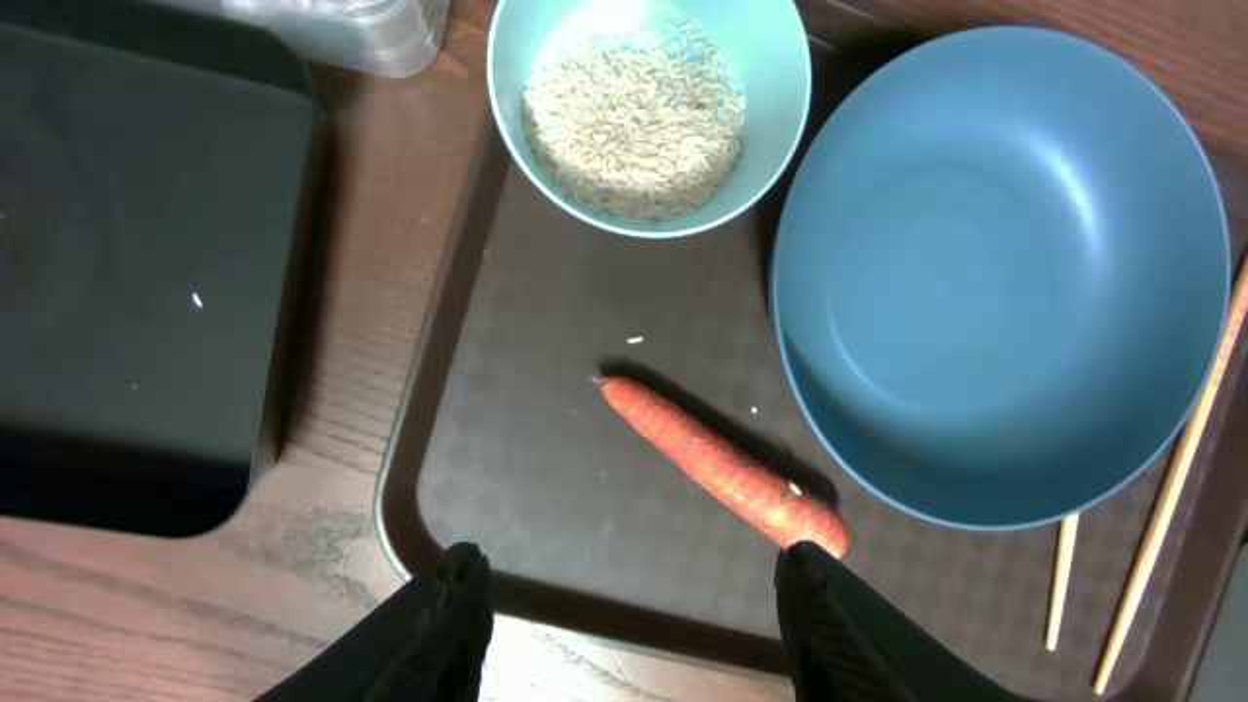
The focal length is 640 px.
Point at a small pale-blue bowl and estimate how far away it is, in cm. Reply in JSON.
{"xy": [782, 98], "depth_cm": 24.7}
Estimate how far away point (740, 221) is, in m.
0.285
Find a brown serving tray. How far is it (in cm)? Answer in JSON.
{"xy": [521, 474], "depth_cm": 28.1}
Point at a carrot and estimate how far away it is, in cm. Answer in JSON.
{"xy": [761, 496], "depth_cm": 26.9}
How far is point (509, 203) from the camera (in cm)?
27.2
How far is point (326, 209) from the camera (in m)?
0.265
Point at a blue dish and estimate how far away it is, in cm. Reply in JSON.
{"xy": [1003, 260], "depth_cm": 29.9}
